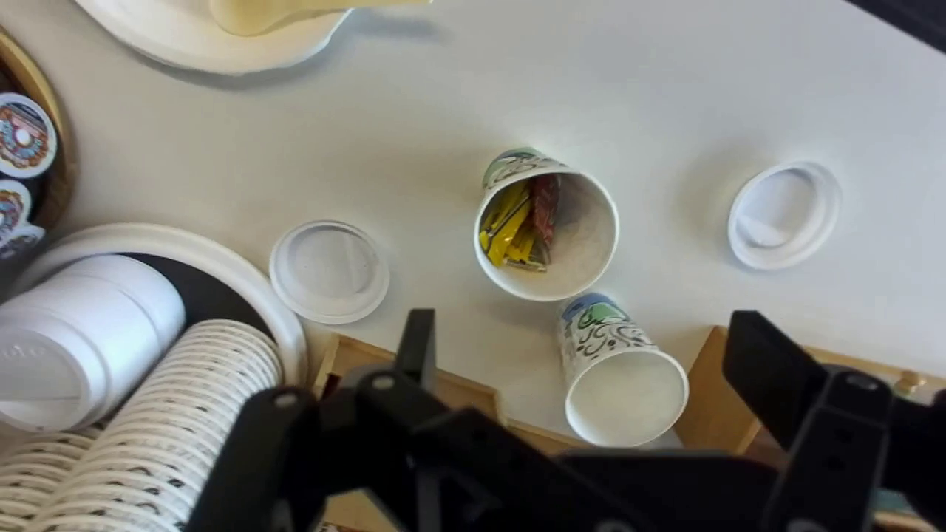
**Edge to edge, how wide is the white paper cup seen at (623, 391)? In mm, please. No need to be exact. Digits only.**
109

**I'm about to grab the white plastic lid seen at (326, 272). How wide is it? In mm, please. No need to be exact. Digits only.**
86

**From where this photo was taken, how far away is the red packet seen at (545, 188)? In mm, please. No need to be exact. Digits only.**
377

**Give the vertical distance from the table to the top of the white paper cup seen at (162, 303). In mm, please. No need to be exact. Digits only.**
50

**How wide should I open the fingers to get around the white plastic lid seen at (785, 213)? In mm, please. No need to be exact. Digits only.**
96

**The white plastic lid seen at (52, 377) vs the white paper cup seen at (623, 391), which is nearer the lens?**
white plastic lid

